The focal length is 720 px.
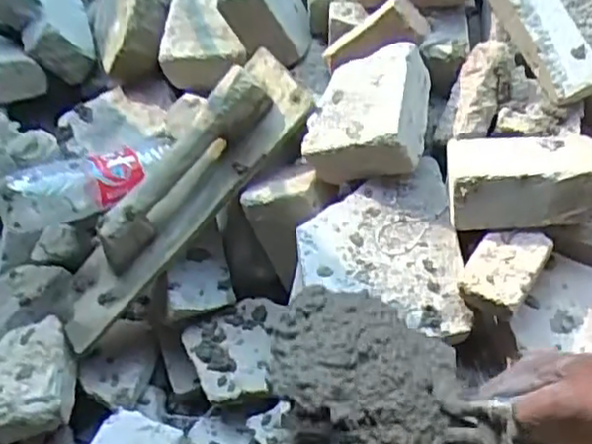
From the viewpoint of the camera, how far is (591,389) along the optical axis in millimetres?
450

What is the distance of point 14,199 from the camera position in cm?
100.8

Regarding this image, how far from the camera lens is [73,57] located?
1.343m

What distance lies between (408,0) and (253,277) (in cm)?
43.0

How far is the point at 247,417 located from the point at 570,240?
0.502 m

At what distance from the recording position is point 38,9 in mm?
1345

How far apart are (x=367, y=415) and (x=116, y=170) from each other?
0.680 metres

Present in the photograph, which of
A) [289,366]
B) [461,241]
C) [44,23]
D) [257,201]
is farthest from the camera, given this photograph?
[44,23]

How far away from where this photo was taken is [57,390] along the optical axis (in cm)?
100.9

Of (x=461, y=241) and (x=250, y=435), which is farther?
(x=250, y=435)

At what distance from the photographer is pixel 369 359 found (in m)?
0.513

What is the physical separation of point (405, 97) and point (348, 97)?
0.240ft

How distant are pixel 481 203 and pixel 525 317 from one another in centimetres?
14.4

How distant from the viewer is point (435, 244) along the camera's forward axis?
86.1 cm

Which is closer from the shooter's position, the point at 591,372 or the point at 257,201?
the point at 591,372

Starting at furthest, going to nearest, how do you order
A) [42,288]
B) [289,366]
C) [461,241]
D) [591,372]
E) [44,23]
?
[44,23] → [42,288] → [461,241] → [289,366] → [591,372]

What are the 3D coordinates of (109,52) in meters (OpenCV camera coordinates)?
(-0.310, -0.284, 1.258)

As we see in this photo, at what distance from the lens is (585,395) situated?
44.8cm

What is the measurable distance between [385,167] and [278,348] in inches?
16.54

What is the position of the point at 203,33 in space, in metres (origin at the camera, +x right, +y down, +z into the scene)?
(-0.138, -0.285, 1.114)

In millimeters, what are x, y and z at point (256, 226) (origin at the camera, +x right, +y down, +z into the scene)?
(-51, 7, 973)

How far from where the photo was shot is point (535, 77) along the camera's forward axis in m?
0.894

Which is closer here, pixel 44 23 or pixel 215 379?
pixel 215 379
